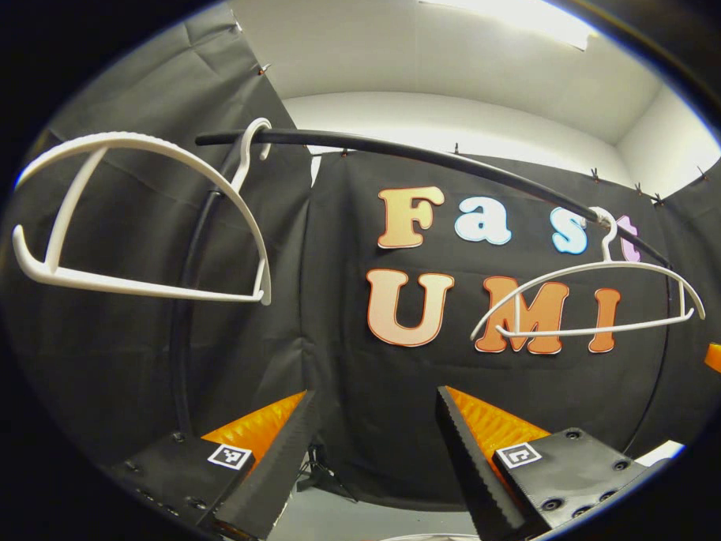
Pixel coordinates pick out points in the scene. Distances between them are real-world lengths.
Q1. dist point 333,429 to point 389,344? Tell me briefly.
A1. Roughly 0.514 metres in a straight line.

Q2. Would point 389,344 be more than 0.39 metres from the camera in this shot? True or false?
A2. true

Q3. Distance from camera to point 276,178 minus distance to point 495,443: what is it? Answer in a sentence.
A3. My estimate is 0.862 metres.

Q4. how much further is point 558,234 than point 200,403 from the cam
Tell me briefly.
A4. Approximately 0.287 metres.

Q5. the depth at point 534,392? Answer in a sentence.
A5. Its depth is about 0.652 metres.

Q6. How far away does point 333,429 sit from the point where this was shot? Answer in a sentence.
A6. I'd estimate 0.893 metres.

Q7. How far apart, point to point, are point 534,392 and point 558,234? Tell me briefly.
A7. Best guess: 0.728 metres.

